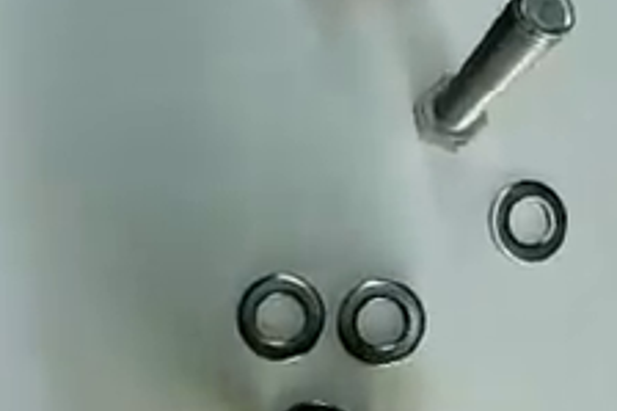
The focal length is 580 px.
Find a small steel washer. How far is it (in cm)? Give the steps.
Location: (285, 282)
Edge pixels: (250, 286), (311, 347)
Size in the image = sqrt((311 - 250)**2 + (347 - 286)**2) = 86 px
True size ~ 2.0 cm
Depth = focal length * true size / size in the image = 580 * 2.0 / 86 = 13.5 cm
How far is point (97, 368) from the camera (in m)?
0.130
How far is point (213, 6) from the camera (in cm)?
14.2
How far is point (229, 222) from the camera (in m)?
0.134
